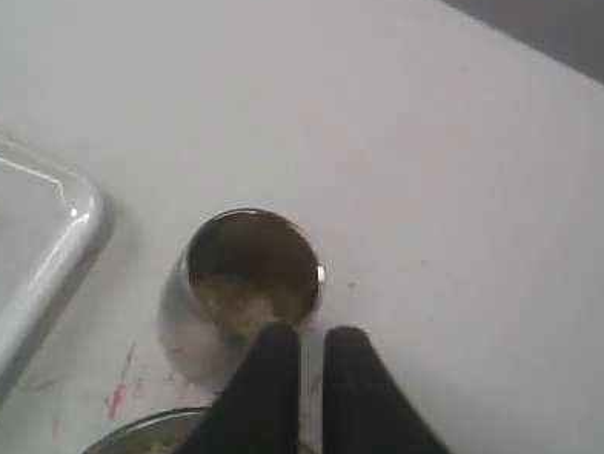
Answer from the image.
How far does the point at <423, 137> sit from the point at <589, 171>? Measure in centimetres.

13.2

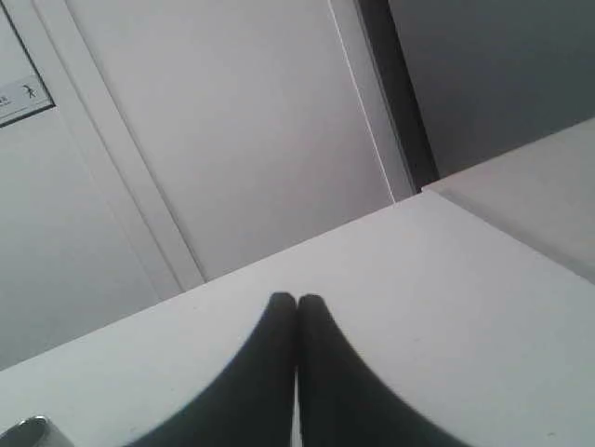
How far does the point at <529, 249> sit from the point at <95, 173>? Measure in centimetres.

75.2

